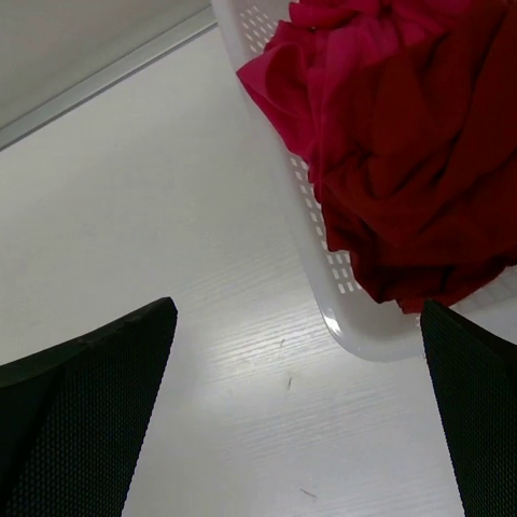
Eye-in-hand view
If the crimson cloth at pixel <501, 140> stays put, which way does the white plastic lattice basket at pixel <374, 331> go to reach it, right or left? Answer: Right.
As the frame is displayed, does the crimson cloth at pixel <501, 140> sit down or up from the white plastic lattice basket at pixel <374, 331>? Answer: Up.
